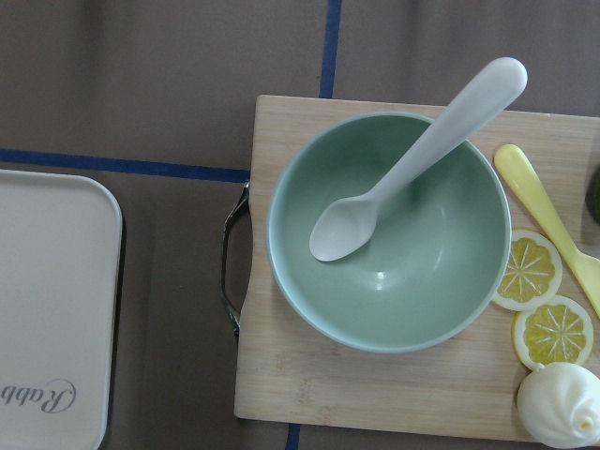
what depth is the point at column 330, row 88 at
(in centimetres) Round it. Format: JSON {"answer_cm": 33}
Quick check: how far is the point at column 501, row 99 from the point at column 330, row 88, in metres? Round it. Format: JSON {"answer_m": 0.14}
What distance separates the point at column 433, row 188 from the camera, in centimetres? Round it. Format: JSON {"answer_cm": 28}
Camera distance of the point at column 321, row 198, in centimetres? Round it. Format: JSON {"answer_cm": 29}
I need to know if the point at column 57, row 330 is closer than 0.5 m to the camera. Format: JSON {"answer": true}
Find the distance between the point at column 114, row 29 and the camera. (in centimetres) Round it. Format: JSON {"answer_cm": 33}
